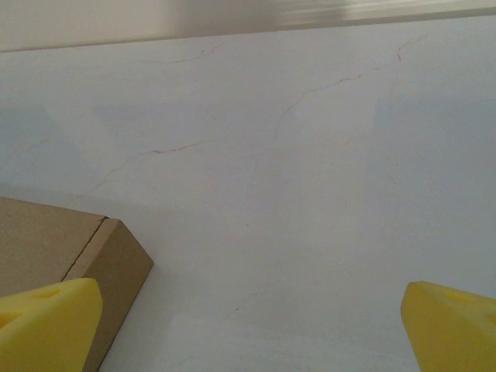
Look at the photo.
Q1. Along the approach vector, what's the offset from the TCP to the box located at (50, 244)?
A1. 5.9 cm

Q2. left/right distance from the fingertips to the box
A2. left by 10.6 cm

